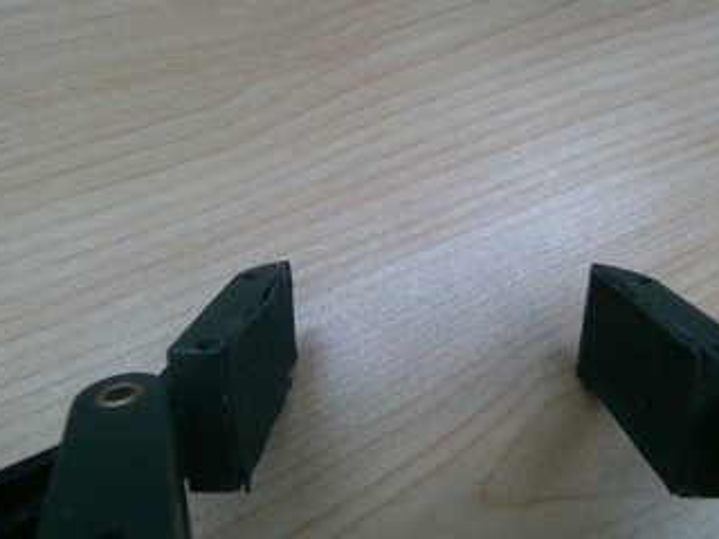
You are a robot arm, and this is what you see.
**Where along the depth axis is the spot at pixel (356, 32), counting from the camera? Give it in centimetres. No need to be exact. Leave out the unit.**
16

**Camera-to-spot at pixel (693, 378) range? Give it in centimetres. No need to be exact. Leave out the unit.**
6

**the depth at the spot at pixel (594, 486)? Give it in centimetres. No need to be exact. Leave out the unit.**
9

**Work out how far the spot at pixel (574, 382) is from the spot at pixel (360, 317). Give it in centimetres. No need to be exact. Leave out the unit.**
5

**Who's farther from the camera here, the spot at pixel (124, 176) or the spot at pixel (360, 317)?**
spot at pixel (124, 176)

